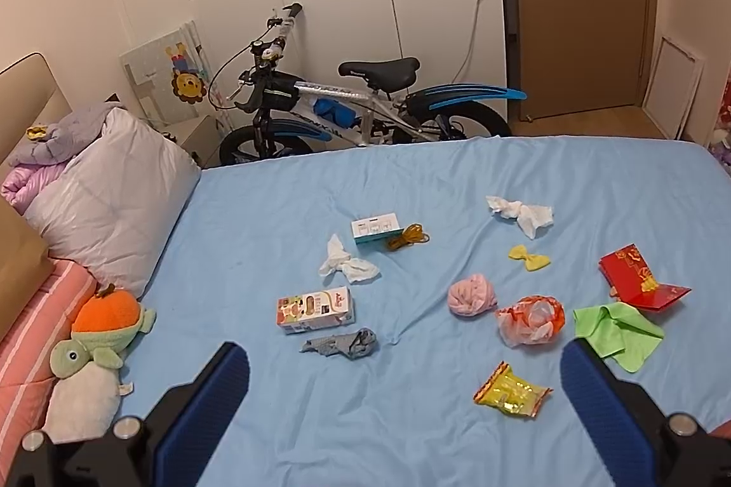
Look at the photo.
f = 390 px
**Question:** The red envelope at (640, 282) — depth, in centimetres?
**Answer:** I'd estimate 55.2cm.

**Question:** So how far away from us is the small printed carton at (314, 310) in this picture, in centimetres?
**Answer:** About 58.2cm.

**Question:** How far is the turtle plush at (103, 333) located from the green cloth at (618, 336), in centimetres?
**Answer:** Somewhere around 86.2cm.

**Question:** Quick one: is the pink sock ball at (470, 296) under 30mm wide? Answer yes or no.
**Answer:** no

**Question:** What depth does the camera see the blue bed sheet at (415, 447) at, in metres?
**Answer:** Looks like 0.444m.

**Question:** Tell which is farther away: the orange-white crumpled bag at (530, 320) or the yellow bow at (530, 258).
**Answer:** Looks like the yellow bow.

